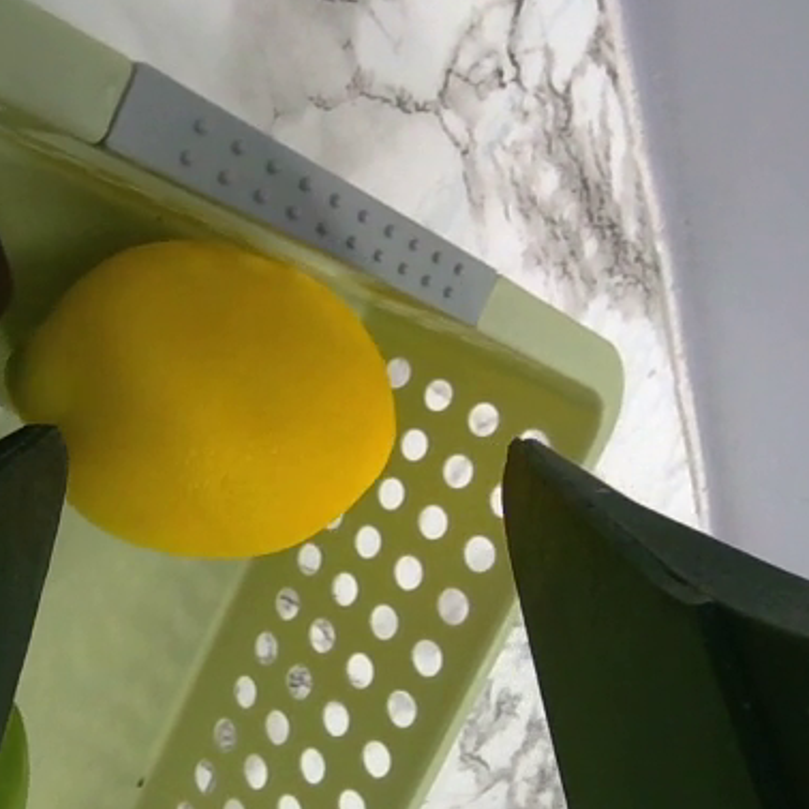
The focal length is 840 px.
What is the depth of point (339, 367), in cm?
16.8
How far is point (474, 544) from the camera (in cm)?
20.9
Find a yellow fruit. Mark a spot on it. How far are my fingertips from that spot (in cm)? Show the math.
Where the fingertips would meet: pixel (275, 458), depth ≈ 14.9 cm
Yellow fruit: pixel (212, 386), depth ≈ 15.4 cm
Forward = object depth - fingertip depth = 15.4 - 14.9 = 0.5 cm
Right of the fingertips ≈ -1.2 cm
Down from the fingertips ≈ -1.3 cm
Distance = √(forward² + right² + down²) = √(0.5² + (-1.2)² + (-1.3)²) = 1.8 cm
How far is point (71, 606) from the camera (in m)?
0.22
